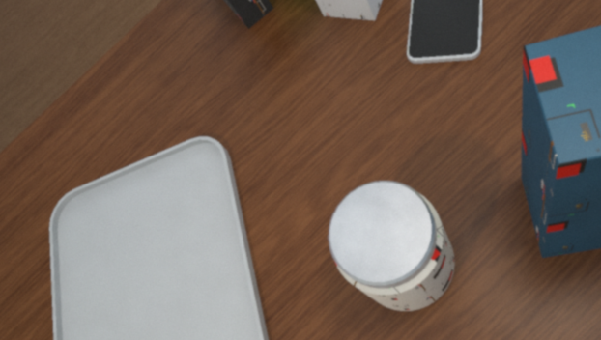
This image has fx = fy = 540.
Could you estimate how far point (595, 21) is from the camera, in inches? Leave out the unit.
19.4

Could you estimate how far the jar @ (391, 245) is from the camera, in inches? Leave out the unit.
14.7

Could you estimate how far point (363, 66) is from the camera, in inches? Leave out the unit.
22.3

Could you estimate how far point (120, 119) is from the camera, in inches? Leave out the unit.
26.0

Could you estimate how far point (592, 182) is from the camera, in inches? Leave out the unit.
11.3

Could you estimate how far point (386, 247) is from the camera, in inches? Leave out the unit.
14.7

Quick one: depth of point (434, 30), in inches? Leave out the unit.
21.3

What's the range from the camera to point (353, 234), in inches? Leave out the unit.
15.2

